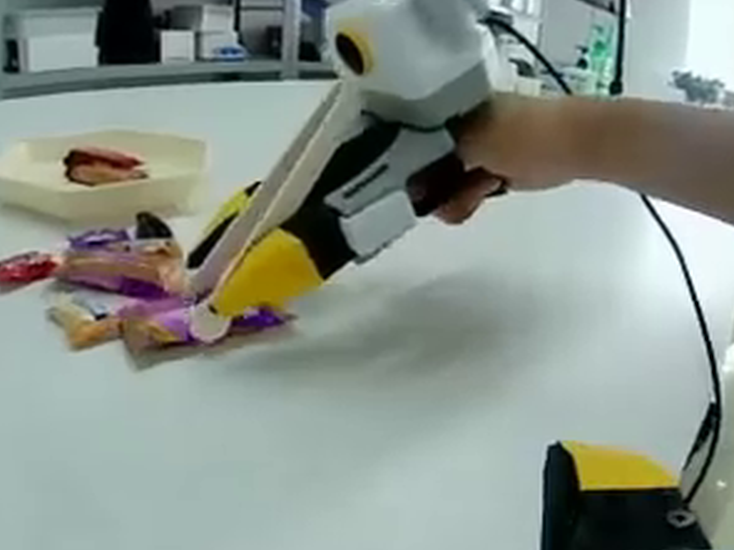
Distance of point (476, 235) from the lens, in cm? 44.3
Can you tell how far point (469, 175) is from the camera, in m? 0.290
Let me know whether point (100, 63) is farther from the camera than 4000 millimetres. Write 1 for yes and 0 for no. 0
